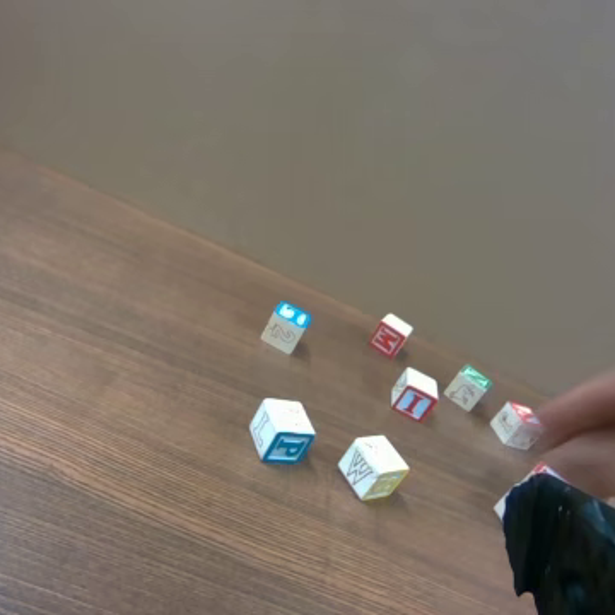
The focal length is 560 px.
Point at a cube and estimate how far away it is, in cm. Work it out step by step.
Location: (373, 467)
Edge pixels: (352, 442), (392, 493)
Apparent span = √((392 − 352)² + (493 − 442)²) = 65 px
Physical span ≈ 4.6 cm
Depth = focal length × physical span / apparent span = 560 × 4.6 / 65 = 39.6 cm
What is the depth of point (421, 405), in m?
0.482
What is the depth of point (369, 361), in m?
0.545
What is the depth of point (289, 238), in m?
0.615
